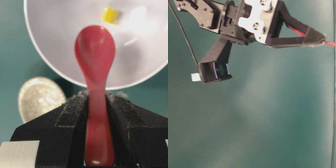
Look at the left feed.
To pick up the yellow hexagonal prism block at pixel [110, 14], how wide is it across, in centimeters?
I'd say 1.7 centimeters.
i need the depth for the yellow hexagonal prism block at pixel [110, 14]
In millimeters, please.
Close to 250 millimeters.
